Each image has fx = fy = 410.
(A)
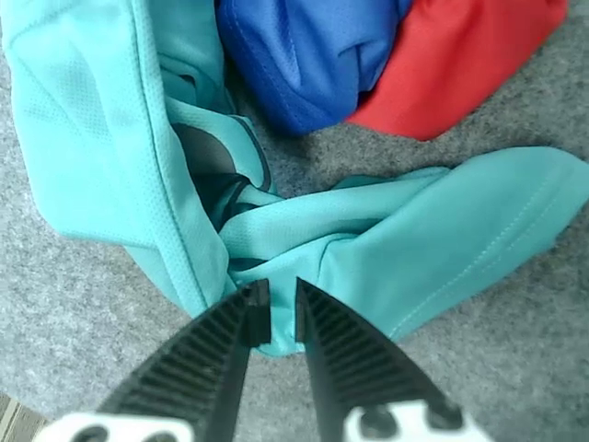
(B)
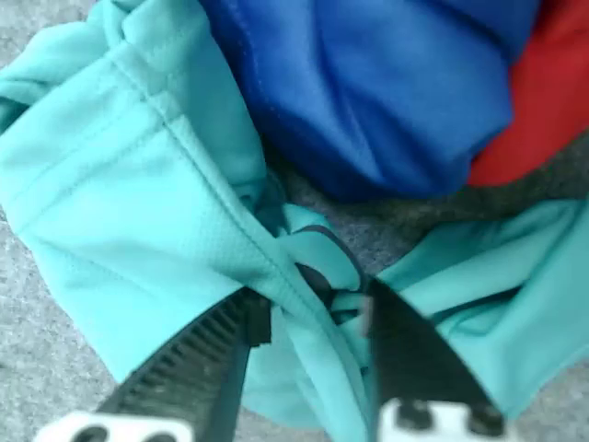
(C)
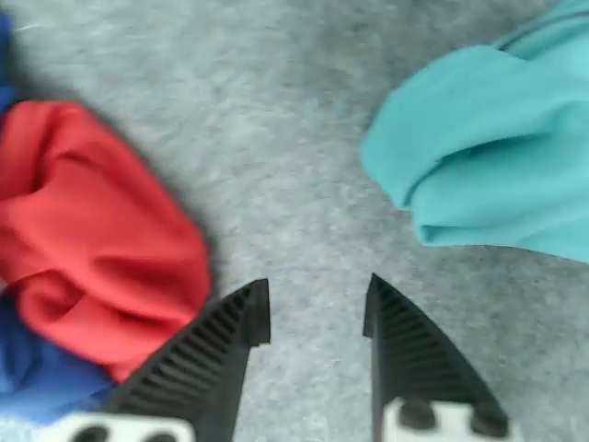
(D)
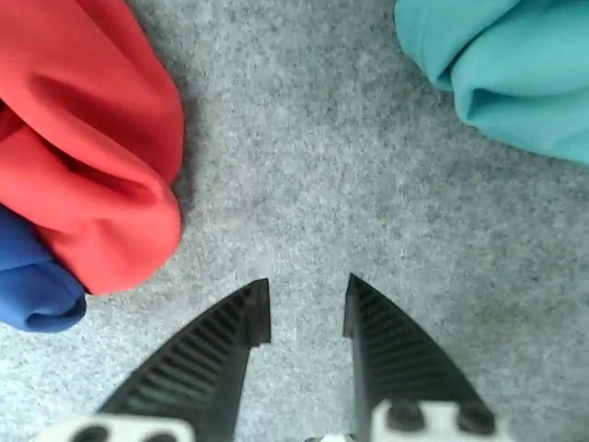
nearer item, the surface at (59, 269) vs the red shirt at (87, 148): The red shirt at (87, 148)
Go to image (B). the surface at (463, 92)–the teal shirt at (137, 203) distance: 3.2in
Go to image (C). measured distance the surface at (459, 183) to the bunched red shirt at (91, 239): 5.7in
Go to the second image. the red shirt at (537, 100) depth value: 4.1in
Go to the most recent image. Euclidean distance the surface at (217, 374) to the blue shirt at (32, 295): 3.5in
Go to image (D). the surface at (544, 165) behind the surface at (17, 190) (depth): 2.8in
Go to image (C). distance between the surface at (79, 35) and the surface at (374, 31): 5.5in
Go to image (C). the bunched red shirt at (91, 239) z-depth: 6.5in
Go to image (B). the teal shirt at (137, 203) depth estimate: 4.1in
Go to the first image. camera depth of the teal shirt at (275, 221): 6.3in
